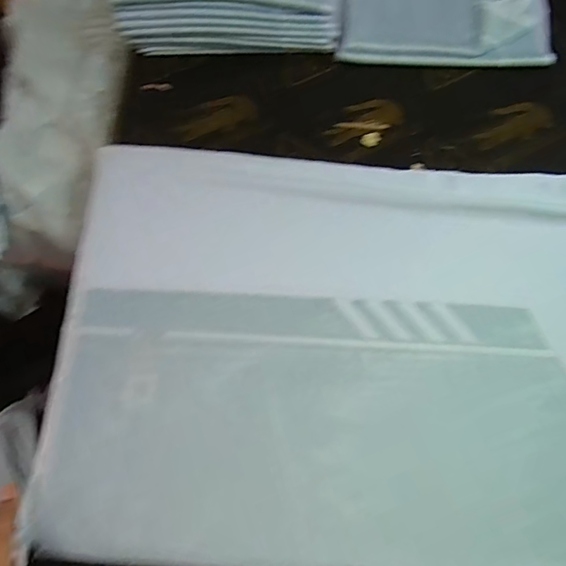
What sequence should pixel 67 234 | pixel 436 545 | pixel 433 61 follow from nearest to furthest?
1. pixel 436 545
2. pixel 433 61
3. pixel 67 234

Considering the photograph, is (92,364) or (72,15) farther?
(72,15)

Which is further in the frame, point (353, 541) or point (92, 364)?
point (92, 364)

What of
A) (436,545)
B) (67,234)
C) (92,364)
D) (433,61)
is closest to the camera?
(436,545)

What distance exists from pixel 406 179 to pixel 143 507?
482 mm

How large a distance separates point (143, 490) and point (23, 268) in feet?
1.642

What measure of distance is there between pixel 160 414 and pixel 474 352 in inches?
14.26

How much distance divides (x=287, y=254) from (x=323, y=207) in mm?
80

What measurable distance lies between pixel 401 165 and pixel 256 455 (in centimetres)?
39.5

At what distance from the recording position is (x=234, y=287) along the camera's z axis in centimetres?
62.3

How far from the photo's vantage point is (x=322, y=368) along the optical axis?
0.508m

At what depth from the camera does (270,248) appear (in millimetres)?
614

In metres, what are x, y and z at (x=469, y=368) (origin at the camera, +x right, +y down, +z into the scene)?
(0.213, 0.098, 0.509)

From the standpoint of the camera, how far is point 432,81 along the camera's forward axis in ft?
1.997

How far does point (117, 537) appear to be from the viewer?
47.4cm

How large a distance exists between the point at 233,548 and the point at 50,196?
0.525 meters

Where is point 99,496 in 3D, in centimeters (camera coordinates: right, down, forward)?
(-19.3, 22.4, 48.6)

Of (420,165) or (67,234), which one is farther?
(67,234)

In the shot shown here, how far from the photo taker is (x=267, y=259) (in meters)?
0.617

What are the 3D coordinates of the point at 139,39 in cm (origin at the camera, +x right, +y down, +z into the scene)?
(-19.3, -32.9, 60.3)

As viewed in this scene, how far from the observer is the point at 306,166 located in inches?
22.97

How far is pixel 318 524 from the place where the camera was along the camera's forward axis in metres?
0.469

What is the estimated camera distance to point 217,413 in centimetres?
50.6
